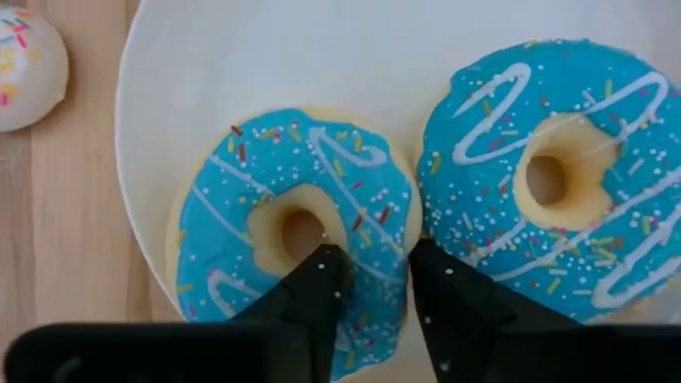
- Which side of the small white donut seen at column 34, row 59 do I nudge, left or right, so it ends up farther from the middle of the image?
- right
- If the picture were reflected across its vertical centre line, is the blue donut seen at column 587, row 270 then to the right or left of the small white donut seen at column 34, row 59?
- left
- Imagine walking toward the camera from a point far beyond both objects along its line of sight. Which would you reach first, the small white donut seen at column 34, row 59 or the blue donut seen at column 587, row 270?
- the small white donut
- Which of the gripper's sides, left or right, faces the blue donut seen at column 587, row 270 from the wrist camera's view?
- right
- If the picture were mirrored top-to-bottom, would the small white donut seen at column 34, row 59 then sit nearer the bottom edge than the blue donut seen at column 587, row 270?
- yes
